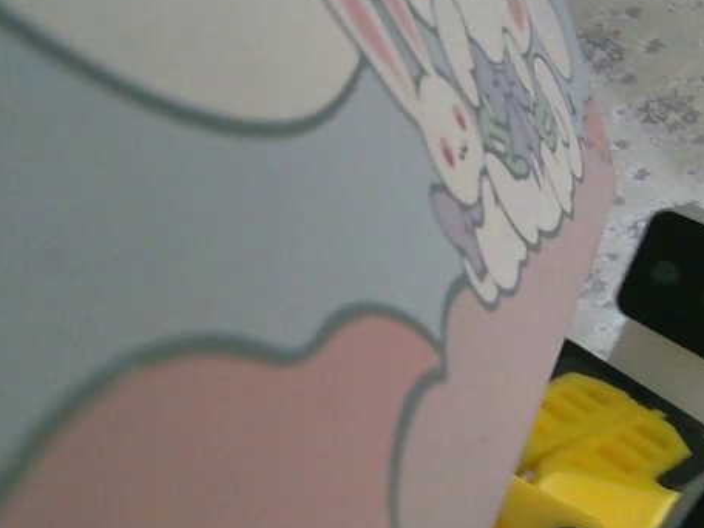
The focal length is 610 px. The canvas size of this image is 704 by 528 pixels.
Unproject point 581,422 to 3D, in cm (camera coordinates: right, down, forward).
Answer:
(6.3, 4.3, 16.8)

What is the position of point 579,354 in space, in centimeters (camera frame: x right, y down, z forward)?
(8.2, 3.2, 21.9)

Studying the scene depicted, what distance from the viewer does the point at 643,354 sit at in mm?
215

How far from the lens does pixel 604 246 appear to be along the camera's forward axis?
0.60 m

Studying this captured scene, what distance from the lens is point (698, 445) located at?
0.18 m

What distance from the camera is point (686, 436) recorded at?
17.9 centimetres

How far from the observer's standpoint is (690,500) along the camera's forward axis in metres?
0.17

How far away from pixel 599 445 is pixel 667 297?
71 mm

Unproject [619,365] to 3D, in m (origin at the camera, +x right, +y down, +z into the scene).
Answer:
(0.097, 0.036, 0.220)

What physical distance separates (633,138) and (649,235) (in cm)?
39.4

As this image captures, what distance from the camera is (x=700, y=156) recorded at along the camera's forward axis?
543mm

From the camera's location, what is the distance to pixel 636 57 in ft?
1.71

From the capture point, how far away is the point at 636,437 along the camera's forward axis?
6.67 inches

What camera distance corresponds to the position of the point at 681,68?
51.4 centimetres
